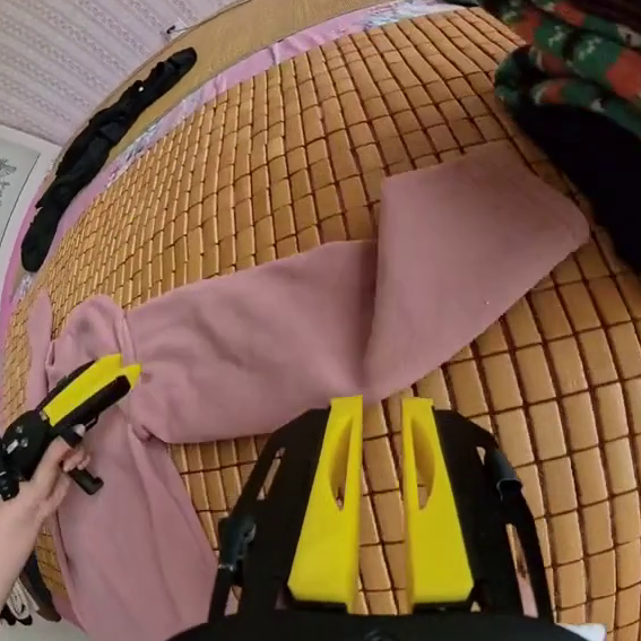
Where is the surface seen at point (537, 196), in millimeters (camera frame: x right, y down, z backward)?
(153, -103, -195)

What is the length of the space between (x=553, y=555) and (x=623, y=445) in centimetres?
8.8

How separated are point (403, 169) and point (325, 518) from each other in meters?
0.268

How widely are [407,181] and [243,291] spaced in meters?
0.157

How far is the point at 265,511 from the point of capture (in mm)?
69

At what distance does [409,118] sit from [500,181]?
117 millimetres

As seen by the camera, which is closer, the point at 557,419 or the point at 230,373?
the point at 557,419

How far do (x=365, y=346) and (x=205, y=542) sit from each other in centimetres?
24.5

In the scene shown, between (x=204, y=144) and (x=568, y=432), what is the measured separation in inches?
21.65

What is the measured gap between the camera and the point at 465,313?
19.7cm

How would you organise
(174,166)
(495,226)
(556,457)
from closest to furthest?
(556,457) → (495,226) → (174,166)

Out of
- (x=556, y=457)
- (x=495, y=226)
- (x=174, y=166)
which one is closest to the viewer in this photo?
(x=556, y=457)

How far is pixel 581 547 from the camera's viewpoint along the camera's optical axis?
0.385 ft

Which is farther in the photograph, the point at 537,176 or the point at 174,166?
the point at 174,166

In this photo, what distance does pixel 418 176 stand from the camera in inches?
9.28

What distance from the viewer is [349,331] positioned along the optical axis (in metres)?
0.228

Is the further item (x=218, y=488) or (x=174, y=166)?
(x=174, y=166)

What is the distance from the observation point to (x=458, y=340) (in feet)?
0.637

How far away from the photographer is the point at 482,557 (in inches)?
1.87

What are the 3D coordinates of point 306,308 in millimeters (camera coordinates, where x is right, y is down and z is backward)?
(-11, -10, -244)

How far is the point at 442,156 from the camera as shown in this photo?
241mm

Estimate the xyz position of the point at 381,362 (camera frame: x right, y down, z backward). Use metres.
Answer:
(0.040, 0.027, -0.206)

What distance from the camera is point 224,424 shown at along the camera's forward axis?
253mm
